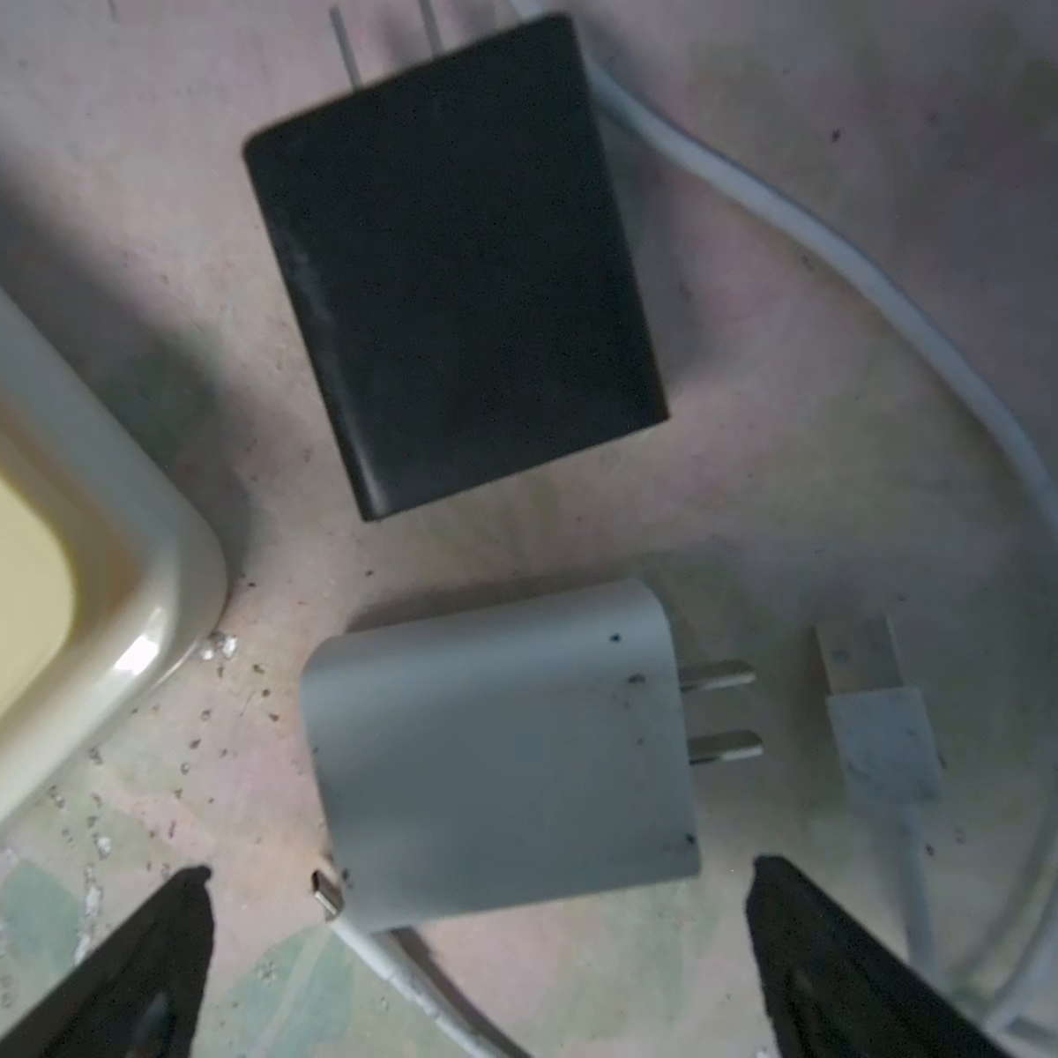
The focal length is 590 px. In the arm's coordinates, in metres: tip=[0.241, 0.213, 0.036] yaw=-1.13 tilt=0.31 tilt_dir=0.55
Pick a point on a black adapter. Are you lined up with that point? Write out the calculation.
Black adapter: at (454, 267)
Spot straight below the gripper: (473, 793)
Offset right in the picture ≈ -0.003 m
Offset up in the picture ≈ 0.088 m
Picture right, in the arm's axes = (cos(yaw), sin(yaw)) = (cos(-1.13), sin(-1.13)) = (0.427, -0.904)
Picture up, in the arm's axes = (-sin(yaw), cos(yaw)) = (0.904, 0.427)
Move = offset right × picture right + offset up × picture up = -0.003 × (0.427, -0.904) + 0.088 × (0.904, 0.427) = (0.078, 0.040) m
Target = tip + move = (0.241, 0.213) + (0.078, 0.040) = (0.319, 0.253) m
Distance to move = √(0.078² + 0.040²) = 0.088 m
Lined up (within 0.02 m)? 0.088 ≥ 0.02, so no
